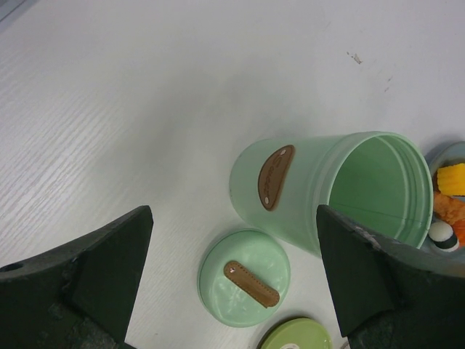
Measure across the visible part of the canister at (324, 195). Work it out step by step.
Real size ≈ 18.0 cm
Edge pixels: (232, 202), (432, 187)
Size in the image = √((432 − 232)² + (202 − 187)²) = 201 px
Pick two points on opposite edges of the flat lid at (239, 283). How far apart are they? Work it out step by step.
Real size ≈ 10.4 cm
Edge pixels: (210, 313), (279, 244)
Size in the image = √((279 − 210)² + (313 − 244)²) = 98 px
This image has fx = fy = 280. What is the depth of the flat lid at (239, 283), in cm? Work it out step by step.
Distance from the camera = focal length × real size ÷ size in the image = 280 × 10.4 ÷ 98 = 29.7 cm
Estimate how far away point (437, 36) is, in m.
0.43
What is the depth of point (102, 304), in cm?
9.5
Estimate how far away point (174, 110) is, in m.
0.28
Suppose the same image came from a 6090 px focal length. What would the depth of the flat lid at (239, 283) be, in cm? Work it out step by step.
Distance from the camera = focal length × real size ÷ size in the image = 6090 × 10.4 ÷ 98 = 646.3 cm
